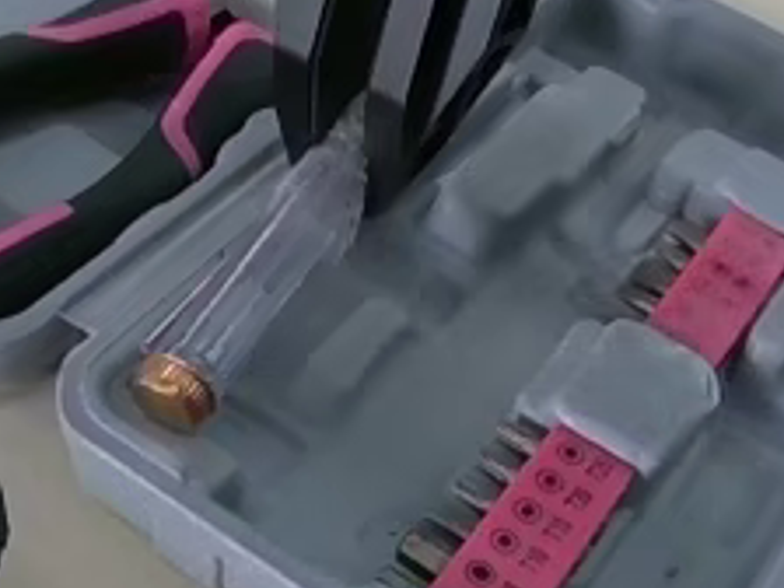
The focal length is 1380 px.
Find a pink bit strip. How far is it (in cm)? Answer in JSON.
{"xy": [523, 551], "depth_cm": 21.8}
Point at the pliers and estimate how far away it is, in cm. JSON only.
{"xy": [166, 22], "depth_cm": 28.6}
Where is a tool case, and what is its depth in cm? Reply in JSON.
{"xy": [649, 110], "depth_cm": 30.5}
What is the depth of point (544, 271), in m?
0.272
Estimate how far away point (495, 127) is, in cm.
29.6
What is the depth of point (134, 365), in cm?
22.6
